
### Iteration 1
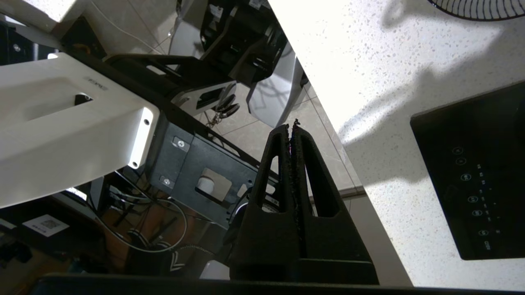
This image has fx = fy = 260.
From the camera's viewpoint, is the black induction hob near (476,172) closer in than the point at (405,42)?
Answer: No.
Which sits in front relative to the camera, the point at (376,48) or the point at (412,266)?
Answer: The closer one is the point at (376,48).
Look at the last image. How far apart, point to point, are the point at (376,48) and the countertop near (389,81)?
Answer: About 4.7 centimeters.

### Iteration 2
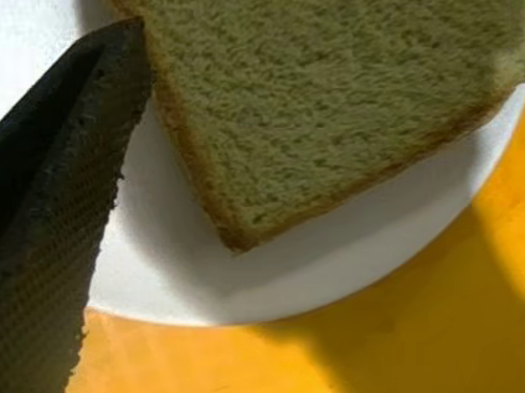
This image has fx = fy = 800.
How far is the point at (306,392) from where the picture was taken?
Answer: I'd say 27.6 centimeters.
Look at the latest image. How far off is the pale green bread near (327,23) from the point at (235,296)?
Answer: Estimated: 8.4 centimeters.
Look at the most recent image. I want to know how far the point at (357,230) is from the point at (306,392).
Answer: About 6.4 centimeters.
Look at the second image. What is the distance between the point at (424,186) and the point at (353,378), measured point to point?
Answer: It comes to 7.5 centimeters.
